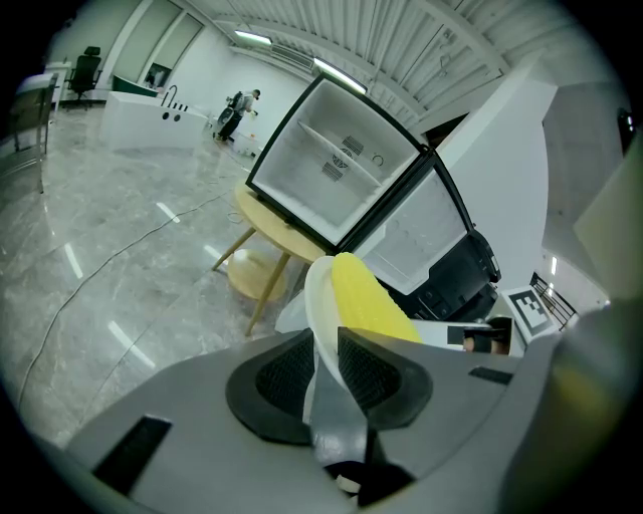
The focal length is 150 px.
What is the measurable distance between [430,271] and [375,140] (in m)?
0.601

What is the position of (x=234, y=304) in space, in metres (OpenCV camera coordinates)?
(-0.575, 0.316, 0.880)

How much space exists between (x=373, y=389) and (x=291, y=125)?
617mm

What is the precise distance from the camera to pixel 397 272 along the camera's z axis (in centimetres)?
57.6

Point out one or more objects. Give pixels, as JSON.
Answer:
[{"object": "yellow cob", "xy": [367, 300]}]

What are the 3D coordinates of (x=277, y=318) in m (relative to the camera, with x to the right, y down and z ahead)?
(-0.329, 0.456, 1.031)

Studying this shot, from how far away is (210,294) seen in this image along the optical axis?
80.7cm

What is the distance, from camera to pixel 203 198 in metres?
1.287

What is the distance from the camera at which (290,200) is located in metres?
0.561

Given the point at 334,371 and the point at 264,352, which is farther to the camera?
the point at 334,371

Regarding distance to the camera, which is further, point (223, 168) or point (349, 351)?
point (223, 168)

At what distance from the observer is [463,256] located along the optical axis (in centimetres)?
70.8

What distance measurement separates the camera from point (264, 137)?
2.968 meters

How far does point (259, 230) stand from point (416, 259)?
57.9 centimetres

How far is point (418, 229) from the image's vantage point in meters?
0.477

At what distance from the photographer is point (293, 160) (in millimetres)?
611

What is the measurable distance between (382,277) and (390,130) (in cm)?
51.8
